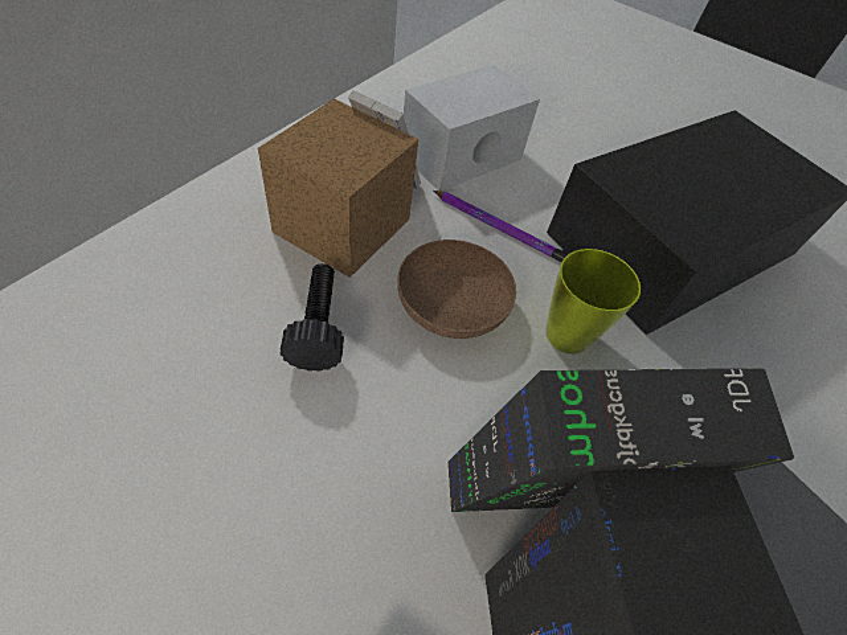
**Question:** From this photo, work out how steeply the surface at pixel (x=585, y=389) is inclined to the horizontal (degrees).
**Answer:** 12

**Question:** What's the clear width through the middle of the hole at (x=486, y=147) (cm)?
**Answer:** 3.1

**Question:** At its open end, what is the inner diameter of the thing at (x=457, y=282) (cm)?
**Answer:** 8.2

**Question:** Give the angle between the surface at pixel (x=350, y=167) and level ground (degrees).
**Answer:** 0

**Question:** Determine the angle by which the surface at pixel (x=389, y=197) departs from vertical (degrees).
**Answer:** 0

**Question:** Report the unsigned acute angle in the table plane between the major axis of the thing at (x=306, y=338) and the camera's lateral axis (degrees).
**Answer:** 90

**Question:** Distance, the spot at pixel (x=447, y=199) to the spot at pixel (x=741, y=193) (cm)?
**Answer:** 22.3

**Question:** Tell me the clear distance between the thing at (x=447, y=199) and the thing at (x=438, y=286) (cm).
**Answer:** 4.8

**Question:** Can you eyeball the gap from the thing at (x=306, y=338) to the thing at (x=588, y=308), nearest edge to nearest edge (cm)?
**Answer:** 14.0

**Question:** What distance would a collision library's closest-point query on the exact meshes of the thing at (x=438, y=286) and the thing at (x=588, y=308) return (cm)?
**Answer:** 2.4

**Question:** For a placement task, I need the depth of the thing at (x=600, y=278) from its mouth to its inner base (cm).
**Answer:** 5.6

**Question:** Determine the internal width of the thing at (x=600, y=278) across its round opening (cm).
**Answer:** 4.9

